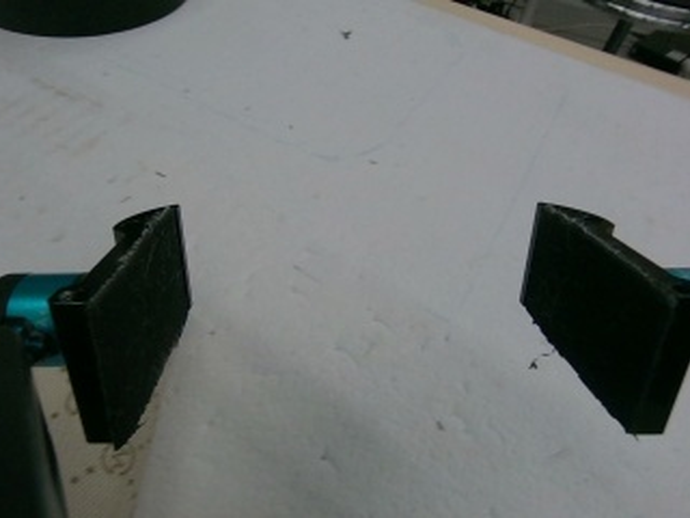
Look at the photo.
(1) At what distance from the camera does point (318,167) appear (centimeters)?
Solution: 23.1 centimeters
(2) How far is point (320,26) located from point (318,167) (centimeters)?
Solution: 14.7 centimeters
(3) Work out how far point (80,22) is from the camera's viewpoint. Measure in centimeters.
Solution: 27.7 centimeters
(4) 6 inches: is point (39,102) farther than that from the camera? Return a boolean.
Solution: true
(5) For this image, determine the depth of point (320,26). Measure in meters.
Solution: 0.323 meters
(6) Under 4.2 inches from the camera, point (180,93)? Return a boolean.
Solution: false
